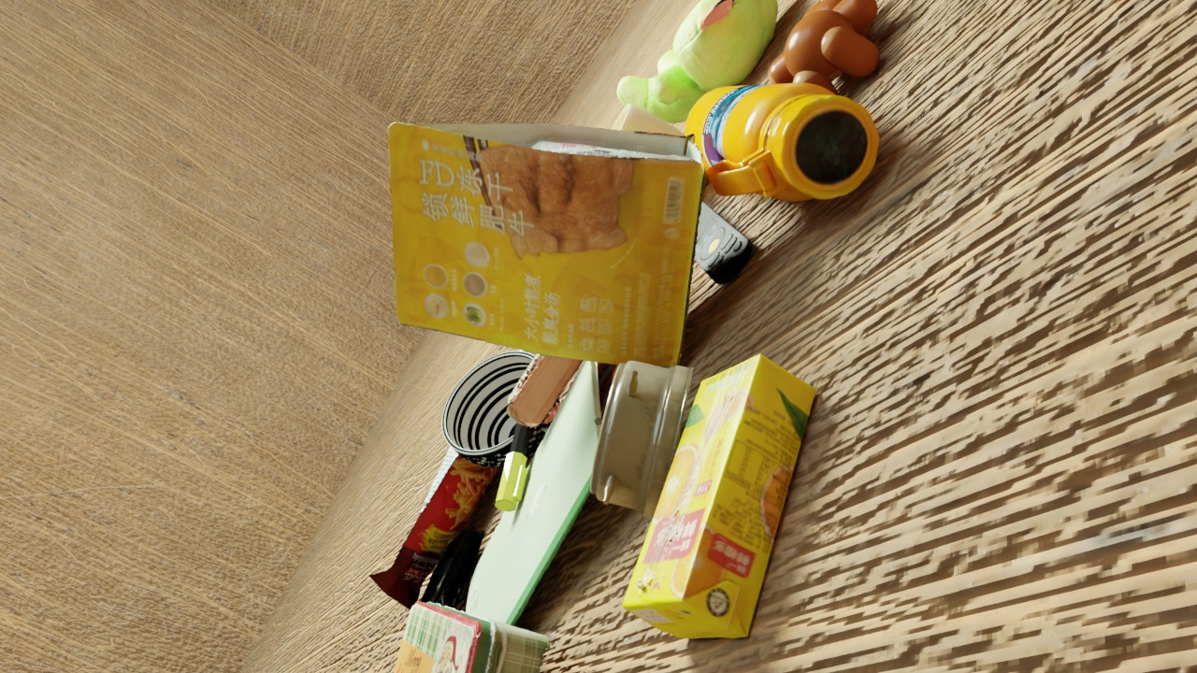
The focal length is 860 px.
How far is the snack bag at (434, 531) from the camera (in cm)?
91.2
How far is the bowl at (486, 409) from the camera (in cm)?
85.1
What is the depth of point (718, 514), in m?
0.405
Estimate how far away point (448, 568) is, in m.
0.812
